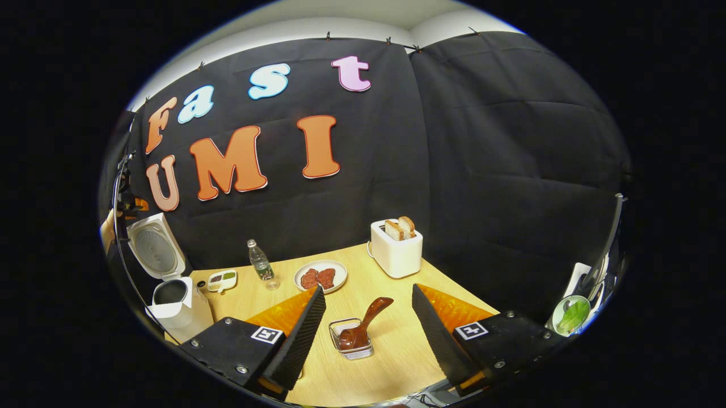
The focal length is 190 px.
Pixel (x=442, y=285) is at a depth of 0.480 metres.
Measured from the camera, pixel (x=242, y=281) is 0.579 metres away.
The scene depth at pixel (x=348, y=94) is 0.669 metres.
Pixel (x=229, y=136) appears at a camera distance of 0.547 metres.
Relative to the camera, pixel (x=247, y=120) sits at a depth of 0.557 metres.
Pixel (x=493, y=195) and pixel (x=276, y=319) sit about 0.787 metres from each other.
distance from pixel (x=229, y=136) to pixel (x=348, y=94) is roughly 0.560 metres
